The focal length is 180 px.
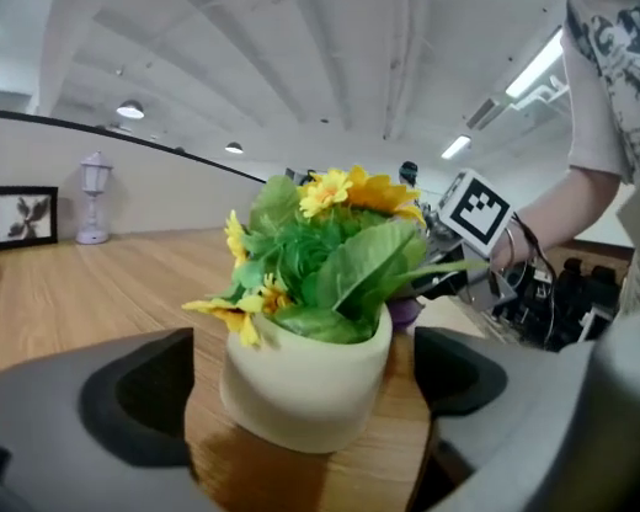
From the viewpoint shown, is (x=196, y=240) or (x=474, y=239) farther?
(x=196, y=240)

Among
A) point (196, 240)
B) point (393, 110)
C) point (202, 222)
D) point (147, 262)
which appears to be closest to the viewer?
point (147, 262)

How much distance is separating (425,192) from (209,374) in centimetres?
585.9

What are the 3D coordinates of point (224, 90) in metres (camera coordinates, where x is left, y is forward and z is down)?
(2.264, 3.120, -3.971)

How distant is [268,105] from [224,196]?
198.00 inches

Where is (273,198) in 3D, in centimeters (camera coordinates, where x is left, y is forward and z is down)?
(2.8, 10.6, -3.5)

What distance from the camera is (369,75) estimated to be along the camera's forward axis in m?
2.443

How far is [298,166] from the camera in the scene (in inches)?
213.28

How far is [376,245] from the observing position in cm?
9.5

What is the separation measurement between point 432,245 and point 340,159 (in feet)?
18.741

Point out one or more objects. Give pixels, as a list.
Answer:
- small white lantern (92, 192)

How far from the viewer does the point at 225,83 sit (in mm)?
2856

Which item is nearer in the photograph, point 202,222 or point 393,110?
point 202,222

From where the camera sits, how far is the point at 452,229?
17.9 centimetres

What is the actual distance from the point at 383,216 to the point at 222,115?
20.596ft

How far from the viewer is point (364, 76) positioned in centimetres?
250.4

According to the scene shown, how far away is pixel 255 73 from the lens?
2642mm

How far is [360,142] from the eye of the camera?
15.631 ft
